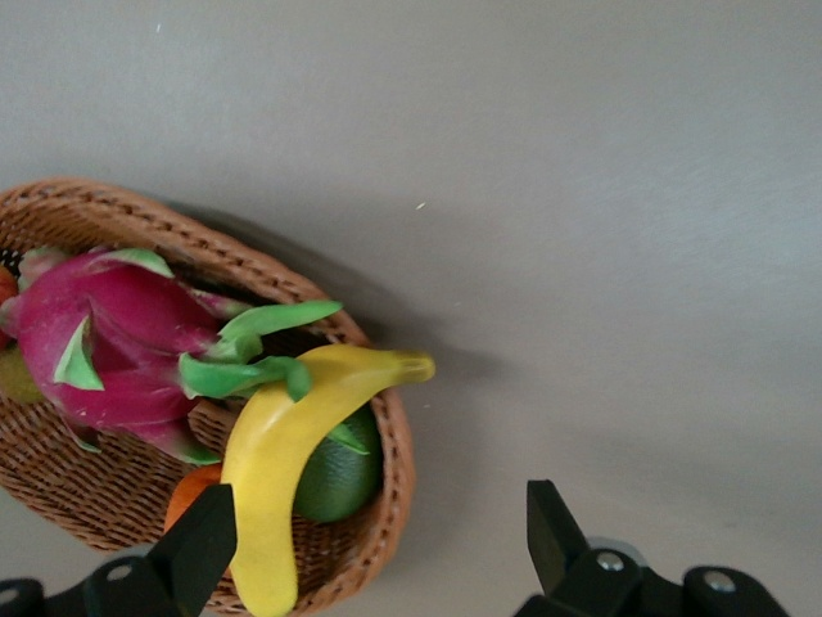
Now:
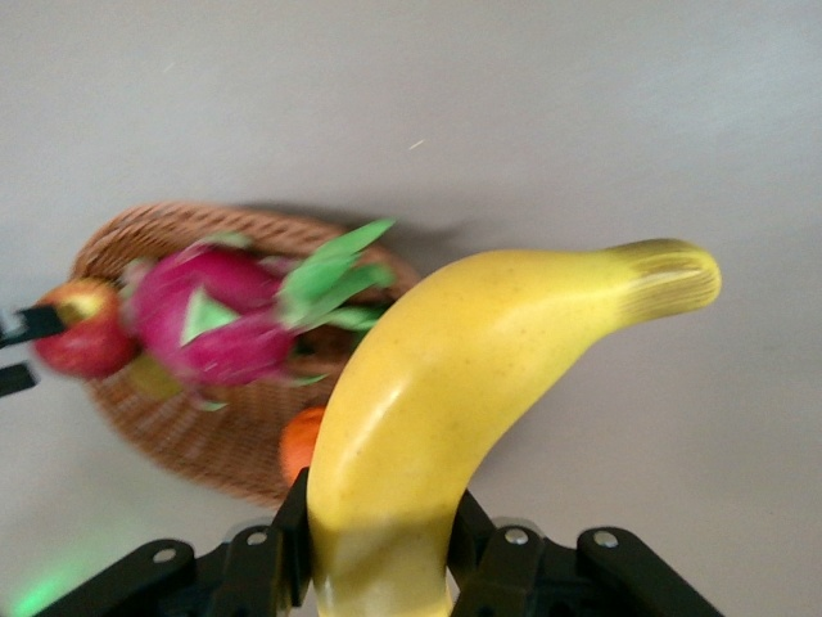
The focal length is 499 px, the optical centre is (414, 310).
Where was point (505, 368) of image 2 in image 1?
moved
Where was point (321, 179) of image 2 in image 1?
[302, 211]
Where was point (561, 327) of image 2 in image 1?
moved
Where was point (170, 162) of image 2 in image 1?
[128, 134]
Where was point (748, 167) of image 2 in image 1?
[762, 343]
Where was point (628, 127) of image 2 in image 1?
[654, 264]
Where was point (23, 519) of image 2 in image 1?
out of view
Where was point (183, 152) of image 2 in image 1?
[147, 128]
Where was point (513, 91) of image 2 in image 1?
[544, 186]
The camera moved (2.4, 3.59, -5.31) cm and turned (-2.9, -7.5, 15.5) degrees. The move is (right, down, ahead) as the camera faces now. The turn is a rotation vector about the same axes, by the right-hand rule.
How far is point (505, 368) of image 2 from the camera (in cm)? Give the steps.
Match in image 1: it moved, so can't triangulate
Estimated depth ~ 10.4 cm
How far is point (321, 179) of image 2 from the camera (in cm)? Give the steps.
Match in image 1: (302, 211)
Lens distortion: small
Corrected for the turn = (302, 211) rotated by (2.9, 7.5, -15.5) degrees = (342, 212)
Parallax in y = 212 - 179 = 33 px
Pixels from centre = 212 - 310 = -98 px
Depth = (focal length * move down - pixels from centre * move ahead) / parallax = (499 * 3.59 - (-98) * (-5.31)) / 33 = (1791.41 - 520.38) / 33 = 1271.03 / 33 = 38.5 cm
